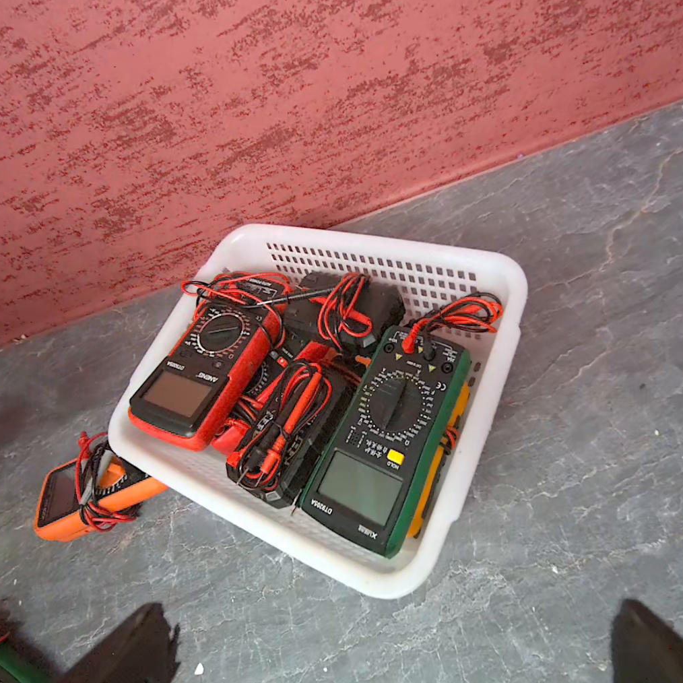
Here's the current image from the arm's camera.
Exercise: find the lateral displacement from the fingertips to the red multimeter at x=182, y=401.
left by 18.5 cm
What advance is still needed to bring the fingertips level with the red multimeter at x=182, y=401?
approx. 29.4 cm
Estimate how much forward motion is left before the fingertips draw even with the white basket at x=434, y=272.
approx. 34.6 cm
In this wrist-cam shot, is the white basket at x=434, y=272 on the left or the right side of the fingers?
right
